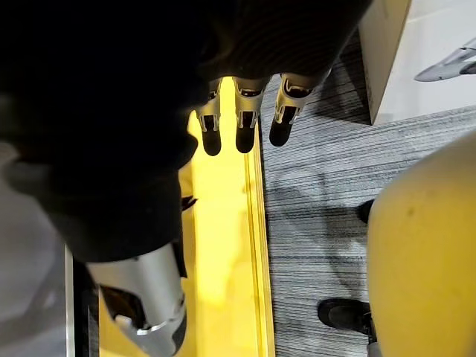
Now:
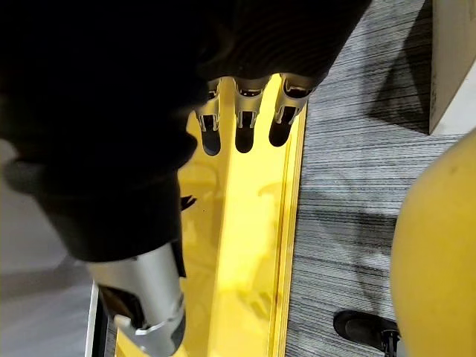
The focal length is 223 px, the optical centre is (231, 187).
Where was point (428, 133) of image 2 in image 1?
[371, 124]
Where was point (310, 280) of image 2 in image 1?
[290, 279]
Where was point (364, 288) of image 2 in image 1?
[340, 277]
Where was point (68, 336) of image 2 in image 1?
out of view
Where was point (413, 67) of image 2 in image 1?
[347, 65]
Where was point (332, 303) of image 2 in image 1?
[313, 298]
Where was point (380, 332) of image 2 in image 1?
[361, 315]
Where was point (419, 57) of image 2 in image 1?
[351, 55]
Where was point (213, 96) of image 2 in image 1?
on the gripper
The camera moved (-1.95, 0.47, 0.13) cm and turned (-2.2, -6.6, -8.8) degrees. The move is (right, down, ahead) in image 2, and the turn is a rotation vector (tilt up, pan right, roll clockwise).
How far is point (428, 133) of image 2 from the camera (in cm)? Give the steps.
In image 1: (371, 124)
Lens distortion: small
Without the rotation = (371, 124) rotated by (2.2, 6.6, 8.8) degrees = (421, 135)
Parallax in x = 421 - 428 = -7 px, too small to triangulate
Depth by eye ≈ 45.7 cm
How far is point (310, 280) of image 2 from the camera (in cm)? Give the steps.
In image 1: (290, 279)
Lens distortion: small
Without the rotation = (290, 279) rotated by (2.2, 6.6, 8.8) degrees = (303, 282)
Parallax in x = 303 - 310 = -7 px, too small to triangulate
Depth by eye ≈ 57.1 cm
